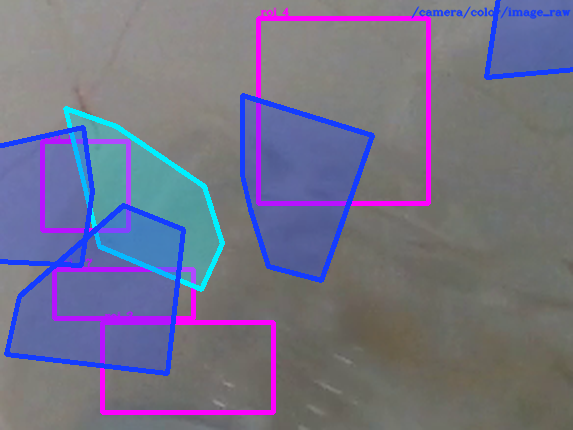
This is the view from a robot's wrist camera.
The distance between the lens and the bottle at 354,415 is 0.109 m.
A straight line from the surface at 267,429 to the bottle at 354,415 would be 0.013 m long.
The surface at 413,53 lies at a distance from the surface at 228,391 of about 0.054 m.
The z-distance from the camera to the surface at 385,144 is 0.106 m.
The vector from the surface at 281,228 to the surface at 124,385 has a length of 0.036 m.
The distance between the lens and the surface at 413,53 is 0.104 m.
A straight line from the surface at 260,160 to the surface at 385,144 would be 0.018 m long.
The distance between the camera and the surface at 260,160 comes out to 0.112 m.
